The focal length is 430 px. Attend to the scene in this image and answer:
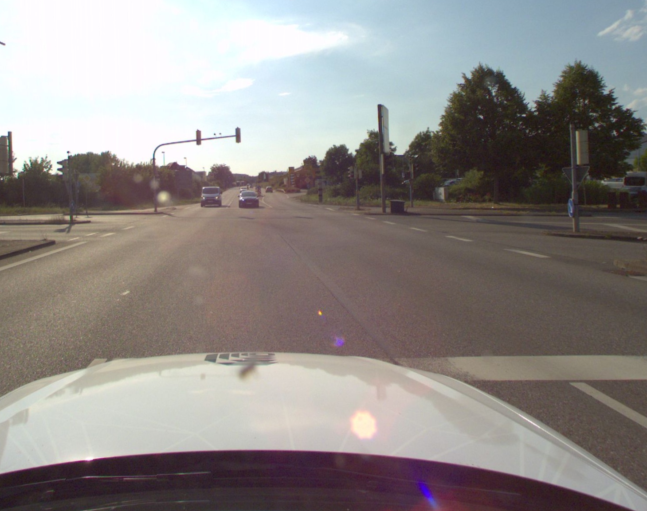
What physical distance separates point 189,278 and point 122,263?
2.48m

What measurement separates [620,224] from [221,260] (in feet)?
58.7

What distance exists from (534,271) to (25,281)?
30.7 ft

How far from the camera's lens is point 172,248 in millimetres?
11337

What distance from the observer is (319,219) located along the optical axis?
906 inches

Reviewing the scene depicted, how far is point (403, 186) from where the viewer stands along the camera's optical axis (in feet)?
157

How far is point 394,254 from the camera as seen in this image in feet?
35.4

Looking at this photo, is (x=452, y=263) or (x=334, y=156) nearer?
(x=452, y=263)

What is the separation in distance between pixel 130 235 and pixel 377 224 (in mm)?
10475

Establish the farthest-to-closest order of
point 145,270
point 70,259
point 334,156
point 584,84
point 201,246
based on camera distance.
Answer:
point 334,156, point 584,84, point 201,246, point 70,259, point 145,270

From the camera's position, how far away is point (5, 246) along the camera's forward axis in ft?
35.6

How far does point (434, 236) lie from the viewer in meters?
14.7

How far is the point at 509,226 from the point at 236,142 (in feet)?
67.4

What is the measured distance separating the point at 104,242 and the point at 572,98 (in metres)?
29.6

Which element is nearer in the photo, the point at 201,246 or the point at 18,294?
the point at 18,294

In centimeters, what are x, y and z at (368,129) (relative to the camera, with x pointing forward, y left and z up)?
(6475, -634, 1857)

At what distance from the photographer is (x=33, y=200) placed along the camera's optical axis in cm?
4044

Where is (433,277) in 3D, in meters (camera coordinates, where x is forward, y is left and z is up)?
(8.06, -1.77, -0.33)

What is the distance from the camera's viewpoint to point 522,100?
102 ft

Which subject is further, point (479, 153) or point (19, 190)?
point (19, 190)

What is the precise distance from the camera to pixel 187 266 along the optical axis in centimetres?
869

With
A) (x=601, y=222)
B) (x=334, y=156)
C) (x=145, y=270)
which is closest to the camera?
(x=145, y=270)

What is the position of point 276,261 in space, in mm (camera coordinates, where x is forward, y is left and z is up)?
(9562, 1082, -118)
